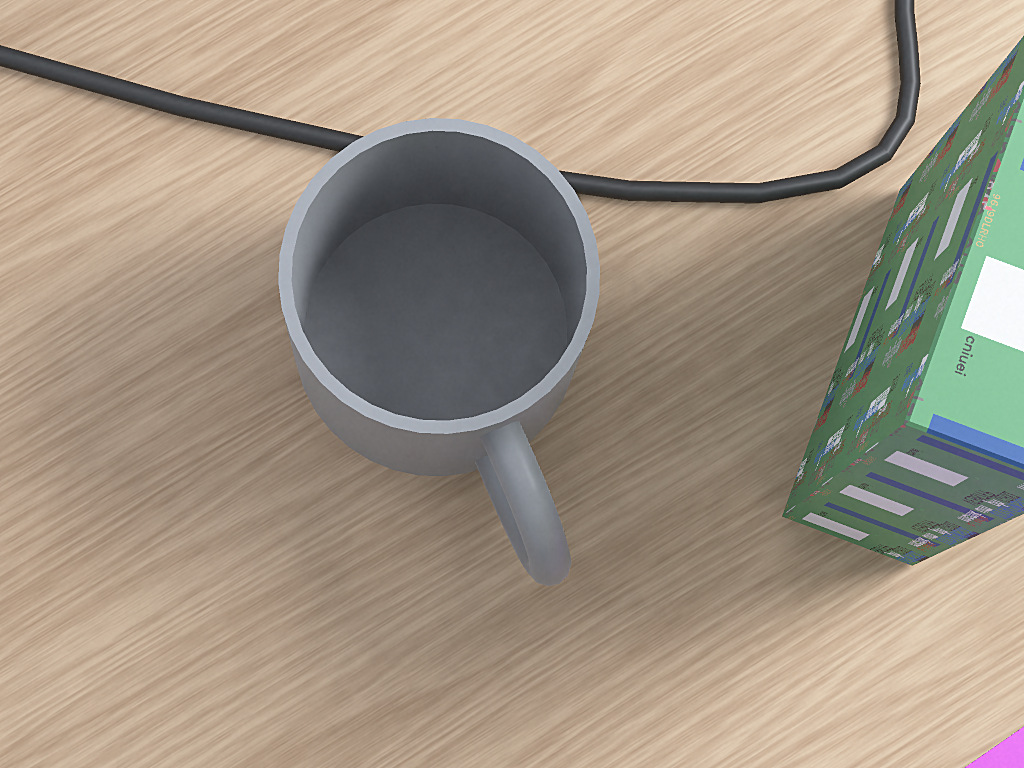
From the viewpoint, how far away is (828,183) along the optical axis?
690mm

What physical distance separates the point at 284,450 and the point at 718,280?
120 mm

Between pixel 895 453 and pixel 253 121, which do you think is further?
pixel 253 121

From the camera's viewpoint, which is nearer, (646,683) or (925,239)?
(925,239)

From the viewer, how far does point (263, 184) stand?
0.689 meters

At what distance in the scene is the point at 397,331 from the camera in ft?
2.232

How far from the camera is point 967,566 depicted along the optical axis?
68.1 cm

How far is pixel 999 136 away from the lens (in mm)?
532

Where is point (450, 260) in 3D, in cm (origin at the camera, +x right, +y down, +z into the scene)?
(-1.6, -3.2, 68.4)

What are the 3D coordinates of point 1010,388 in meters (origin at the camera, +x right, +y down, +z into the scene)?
(0.096, 0.001, 0.514)

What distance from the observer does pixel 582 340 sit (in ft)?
1.985

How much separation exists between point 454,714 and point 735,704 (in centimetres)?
7.1

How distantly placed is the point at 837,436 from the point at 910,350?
0.257 feet

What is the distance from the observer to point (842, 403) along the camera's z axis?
0.637 m

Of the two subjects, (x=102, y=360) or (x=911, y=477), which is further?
(x=102, y=360)

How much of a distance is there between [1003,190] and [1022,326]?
0.027 meters

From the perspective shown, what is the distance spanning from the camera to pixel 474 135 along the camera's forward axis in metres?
0.611
